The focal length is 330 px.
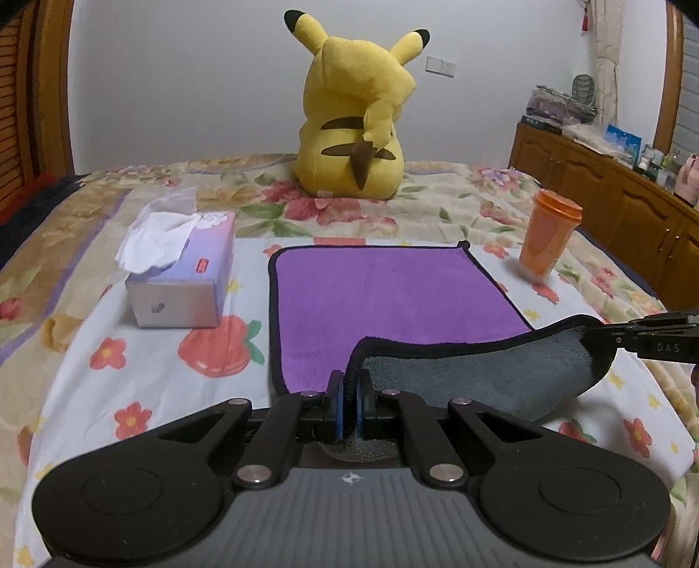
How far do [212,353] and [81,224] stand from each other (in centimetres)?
42.9

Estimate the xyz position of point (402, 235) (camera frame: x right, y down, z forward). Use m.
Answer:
(0.085, -0.116, 0.551)

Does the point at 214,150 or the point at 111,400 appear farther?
the point at 214,150

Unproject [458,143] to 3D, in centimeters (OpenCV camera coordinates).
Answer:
(60.2, -90.3, 163.2)

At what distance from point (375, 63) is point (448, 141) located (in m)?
1.322

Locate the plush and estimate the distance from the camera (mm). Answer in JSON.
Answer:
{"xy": [354, 117], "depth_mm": 567}

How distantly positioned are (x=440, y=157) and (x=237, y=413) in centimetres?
187.9

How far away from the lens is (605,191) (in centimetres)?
108.8

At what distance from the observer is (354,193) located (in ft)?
2.056

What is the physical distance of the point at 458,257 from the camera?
18.12 inches

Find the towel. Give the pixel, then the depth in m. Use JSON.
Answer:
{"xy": [393, 288], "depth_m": 0.374}

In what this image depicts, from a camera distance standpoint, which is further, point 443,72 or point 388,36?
point 443,72

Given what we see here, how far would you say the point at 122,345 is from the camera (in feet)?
0.808

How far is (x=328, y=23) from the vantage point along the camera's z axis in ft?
3.613

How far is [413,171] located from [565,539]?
0.947 meters

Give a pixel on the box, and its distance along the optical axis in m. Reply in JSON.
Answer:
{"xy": [183, 279], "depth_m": 0.254}

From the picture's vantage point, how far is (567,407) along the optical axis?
0.844 feet

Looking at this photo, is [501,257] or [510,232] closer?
[501,257]

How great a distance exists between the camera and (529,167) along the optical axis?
1.577 metres

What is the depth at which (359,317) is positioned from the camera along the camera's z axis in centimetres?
32.5

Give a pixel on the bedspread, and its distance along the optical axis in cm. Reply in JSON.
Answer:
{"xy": [130, 349], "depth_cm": 24.6}
